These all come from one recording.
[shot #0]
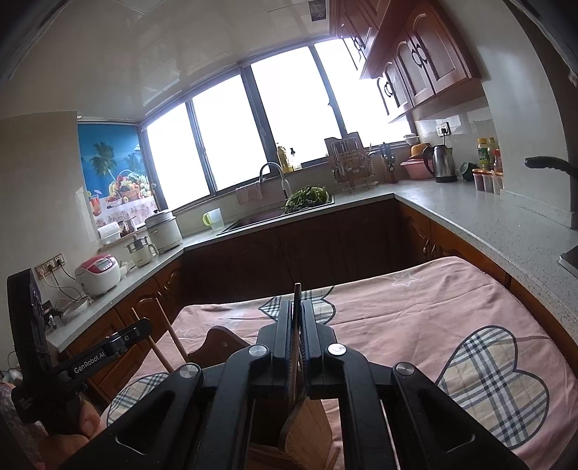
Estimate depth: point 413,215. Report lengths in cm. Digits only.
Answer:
90
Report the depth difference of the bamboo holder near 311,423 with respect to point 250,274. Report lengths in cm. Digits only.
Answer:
-131
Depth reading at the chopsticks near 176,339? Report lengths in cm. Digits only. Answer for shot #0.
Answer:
20
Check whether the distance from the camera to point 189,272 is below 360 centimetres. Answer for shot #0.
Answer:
Yep
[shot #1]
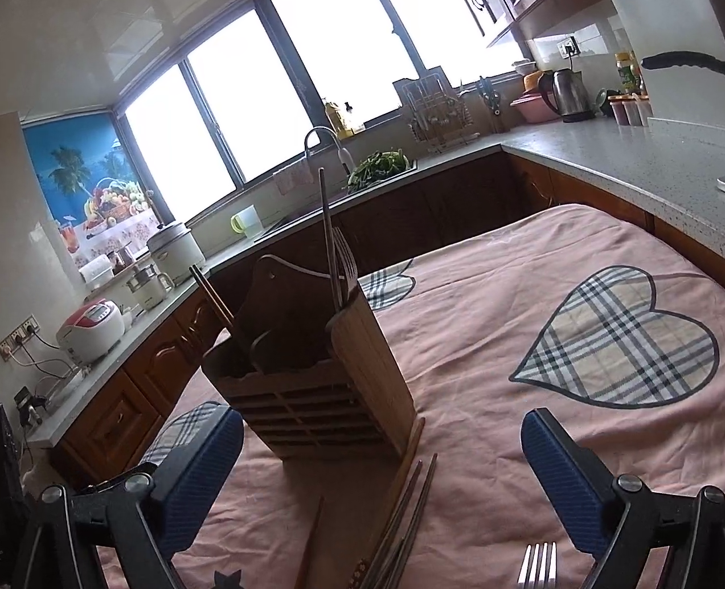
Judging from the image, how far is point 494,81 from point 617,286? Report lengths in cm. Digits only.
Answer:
177
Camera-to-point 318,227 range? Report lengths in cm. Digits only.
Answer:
144
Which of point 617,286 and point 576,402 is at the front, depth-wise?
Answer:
point 576,402
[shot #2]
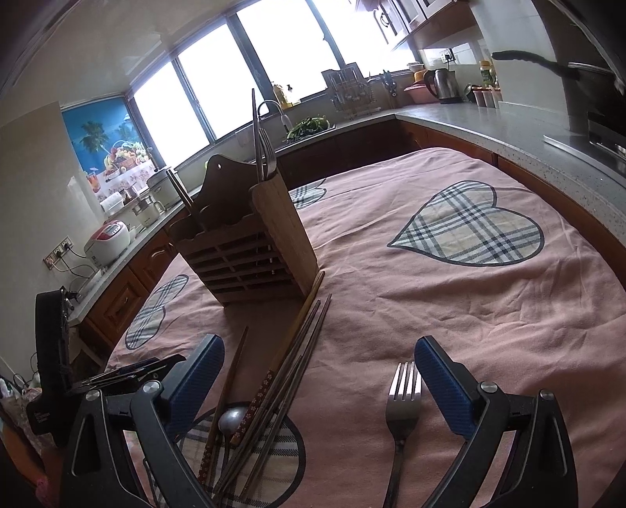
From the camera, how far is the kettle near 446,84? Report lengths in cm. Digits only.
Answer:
90
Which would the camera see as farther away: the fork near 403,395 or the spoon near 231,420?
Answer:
spoon
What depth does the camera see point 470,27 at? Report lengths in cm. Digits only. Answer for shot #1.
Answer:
146
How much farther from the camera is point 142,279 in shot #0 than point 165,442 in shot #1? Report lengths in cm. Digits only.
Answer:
61
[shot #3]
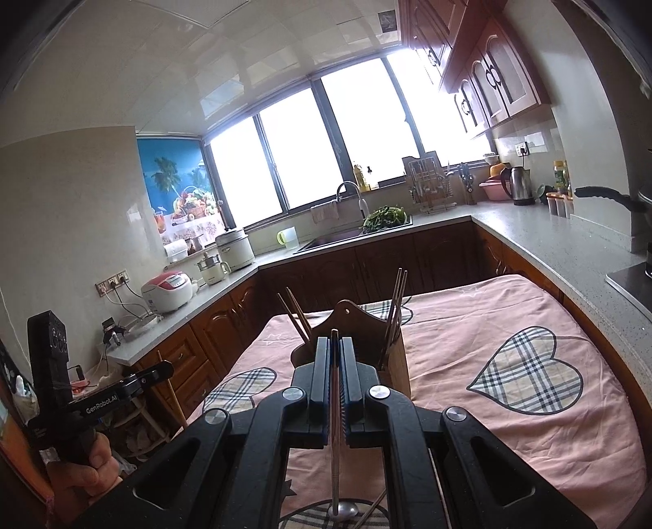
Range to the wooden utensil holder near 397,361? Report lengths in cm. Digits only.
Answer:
30
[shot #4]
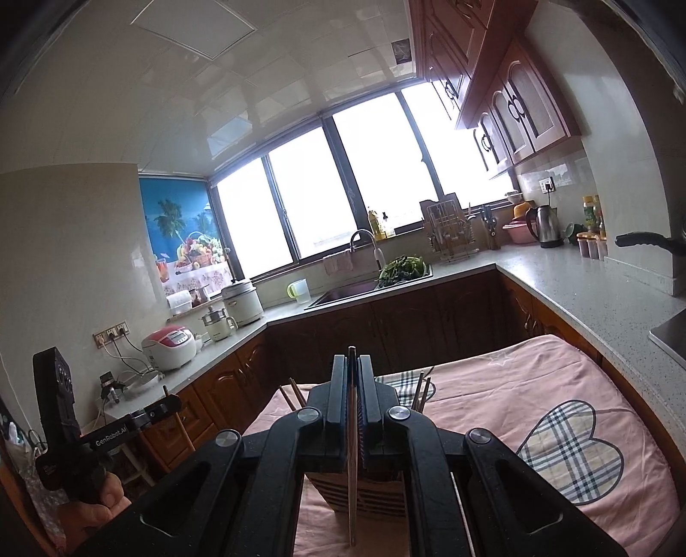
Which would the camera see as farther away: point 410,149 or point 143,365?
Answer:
point 410,149
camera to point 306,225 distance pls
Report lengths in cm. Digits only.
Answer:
224
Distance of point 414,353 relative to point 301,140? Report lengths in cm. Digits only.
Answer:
198
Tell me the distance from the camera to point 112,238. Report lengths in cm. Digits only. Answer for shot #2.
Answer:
97
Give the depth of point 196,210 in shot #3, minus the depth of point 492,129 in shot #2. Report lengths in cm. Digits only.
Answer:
170
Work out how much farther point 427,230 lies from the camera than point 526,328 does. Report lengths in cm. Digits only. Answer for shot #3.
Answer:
94
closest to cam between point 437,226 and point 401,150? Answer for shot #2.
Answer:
point 437,226
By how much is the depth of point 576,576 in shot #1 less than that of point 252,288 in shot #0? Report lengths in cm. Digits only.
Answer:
136
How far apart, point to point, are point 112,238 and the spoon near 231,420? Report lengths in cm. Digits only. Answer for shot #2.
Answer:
136
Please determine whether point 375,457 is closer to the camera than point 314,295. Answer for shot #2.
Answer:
Yep
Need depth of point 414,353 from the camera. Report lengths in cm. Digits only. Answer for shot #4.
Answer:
146
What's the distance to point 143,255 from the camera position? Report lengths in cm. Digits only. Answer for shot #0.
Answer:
134
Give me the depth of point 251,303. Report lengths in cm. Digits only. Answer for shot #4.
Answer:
179
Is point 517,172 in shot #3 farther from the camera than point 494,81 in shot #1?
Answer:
Nope
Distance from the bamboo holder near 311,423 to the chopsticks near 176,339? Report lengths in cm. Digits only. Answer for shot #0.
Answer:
16
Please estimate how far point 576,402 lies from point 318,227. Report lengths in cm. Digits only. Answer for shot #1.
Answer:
131
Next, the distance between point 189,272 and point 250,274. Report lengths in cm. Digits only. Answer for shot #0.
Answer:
46
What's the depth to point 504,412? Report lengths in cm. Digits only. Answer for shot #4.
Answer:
38
